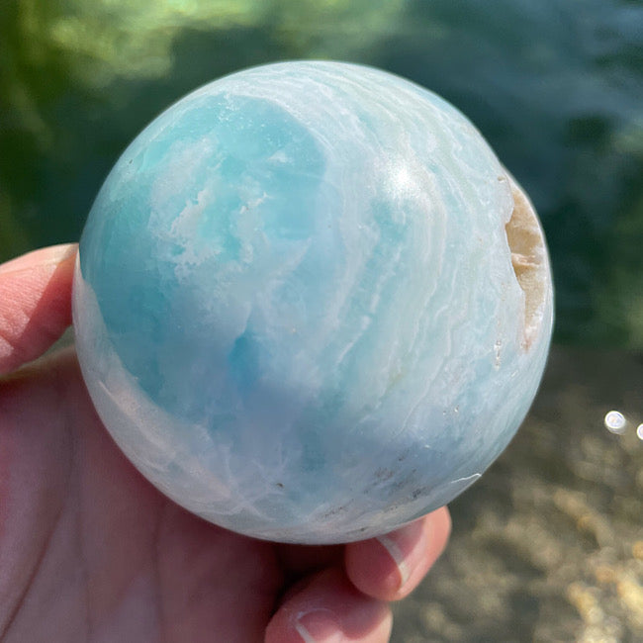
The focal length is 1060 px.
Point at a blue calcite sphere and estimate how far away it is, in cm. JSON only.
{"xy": [311, 304], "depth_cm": 16.0}
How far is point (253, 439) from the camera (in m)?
0.17
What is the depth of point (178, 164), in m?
0.17
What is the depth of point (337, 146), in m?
0.17
